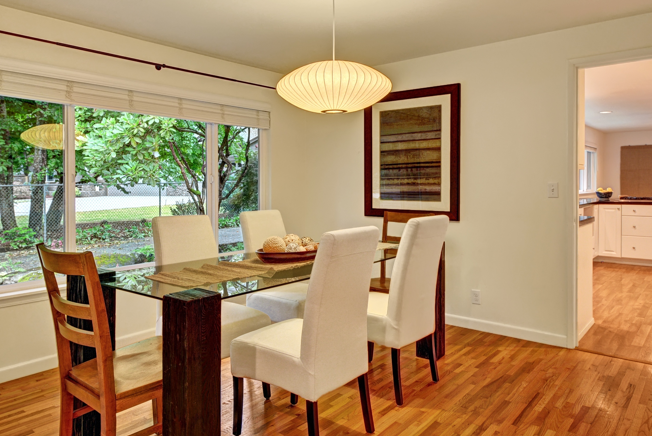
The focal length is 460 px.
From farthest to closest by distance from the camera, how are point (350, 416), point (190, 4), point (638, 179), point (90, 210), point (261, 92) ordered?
point (638, 179), point (261, 92), point (90, 210), point (190, 4), point (350, 416)

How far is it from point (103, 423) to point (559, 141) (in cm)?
322

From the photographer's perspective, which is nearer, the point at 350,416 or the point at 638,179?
the point at 350,416

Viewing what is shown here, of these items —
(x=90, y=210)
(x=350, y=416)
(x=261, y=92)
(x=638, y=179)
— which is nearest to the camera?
(x=350, y=416)

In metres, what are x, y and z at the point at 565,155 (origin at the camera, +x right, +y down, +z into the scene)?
(1.70, -0.44, 3.26)

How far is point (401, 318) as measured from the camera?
2387 millimetres

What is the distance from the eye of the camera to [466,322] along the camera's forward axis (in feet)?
12.4

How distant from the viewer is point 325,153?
182 inches

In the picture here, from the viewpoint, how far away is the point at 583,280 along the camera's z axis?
3.54m

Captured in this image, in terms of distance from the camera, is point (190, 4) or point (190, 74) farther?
point (190, 74)

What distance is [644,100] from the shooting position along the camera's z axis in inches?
234

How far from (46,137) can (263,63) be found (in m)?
1.86

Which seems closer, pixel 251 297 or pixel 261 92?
pixel 251 297

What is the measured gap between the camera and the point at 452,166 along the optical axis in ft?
12.4

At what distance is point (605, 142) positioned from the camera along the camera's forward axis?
9.30 metres

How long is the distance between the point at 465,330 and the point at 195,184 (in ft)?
8.38

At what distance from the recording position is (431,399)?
2505 millimetres

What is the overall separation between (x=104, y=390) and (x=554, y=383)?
2.40 m

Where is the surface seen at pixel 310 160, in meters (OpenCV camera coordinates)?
(-0.16, -0.60, 4.74)

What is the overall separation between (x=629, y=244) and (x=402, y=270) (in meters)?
5.79

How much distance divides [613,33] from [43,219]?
397cm

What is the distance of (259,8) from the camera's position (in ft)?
9.16

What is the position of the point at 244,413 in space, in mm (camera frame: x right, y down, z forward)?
(-421, 1007, 2378)
